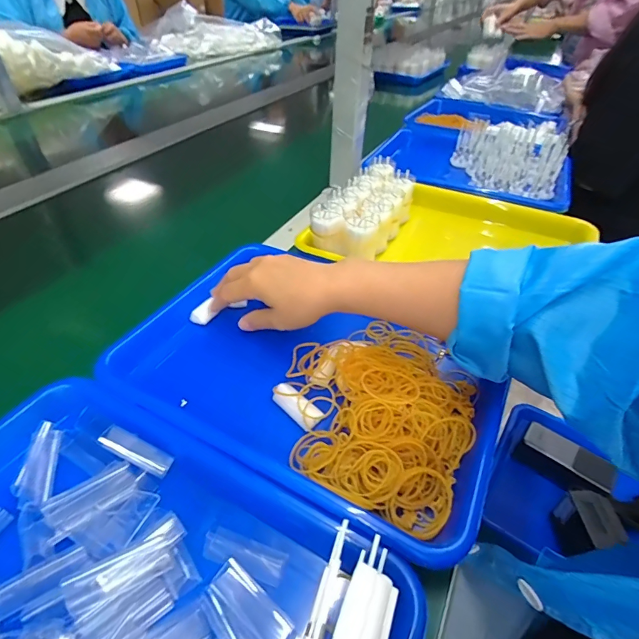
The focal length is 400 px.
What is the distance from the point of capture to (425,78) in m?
1.327

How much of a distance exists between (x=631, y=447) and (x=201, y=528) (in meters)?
0.296

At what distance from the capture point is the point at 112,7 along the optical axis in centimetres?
149.3

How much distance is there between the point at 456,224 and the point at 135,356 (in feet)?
1.568

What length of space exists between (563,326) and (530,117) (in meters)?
0.969

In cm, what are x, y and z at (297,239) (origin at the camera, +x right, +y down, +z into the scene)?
(-2.7, -9.6, 48.5)

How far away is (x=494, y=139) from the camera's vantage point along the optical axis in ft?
2.743

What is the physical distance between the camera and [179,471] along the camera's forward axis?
0.299m

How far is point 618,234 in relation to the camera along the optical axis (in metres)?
0.950

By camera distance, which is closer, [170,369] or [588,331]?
[588,331]

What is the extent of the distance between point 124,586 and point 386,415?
20.2 centimetres

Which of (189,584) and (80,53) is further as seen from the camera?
(80,53)

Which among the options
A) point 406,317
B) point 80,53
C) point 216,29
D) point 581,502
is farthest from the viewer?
point 216,29

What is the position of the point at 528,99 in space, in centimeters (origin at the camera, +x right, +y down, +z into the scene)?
(53.7, -56.6, 103.4)

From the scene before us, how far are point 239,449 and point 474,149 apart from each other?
718 millimetres

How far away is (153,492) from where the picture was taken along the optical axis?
0.953 ft

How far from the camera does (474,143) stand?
2.489 feet

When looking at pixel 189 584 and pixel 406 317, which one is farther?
pixel 406 317

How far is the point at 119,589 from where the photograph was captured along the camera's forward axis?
0.242 m

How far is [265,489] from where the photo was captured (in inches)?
10.99

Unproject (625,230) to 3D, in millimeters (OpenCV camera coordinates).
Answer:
(715, -208, 938)

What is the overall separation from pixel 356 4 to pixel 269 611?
0.643 metres

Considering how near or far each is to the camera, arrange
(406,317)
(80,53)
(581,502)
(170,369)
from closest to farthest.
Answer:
(406,317) < (170,369) < (581,502) < (80,53)
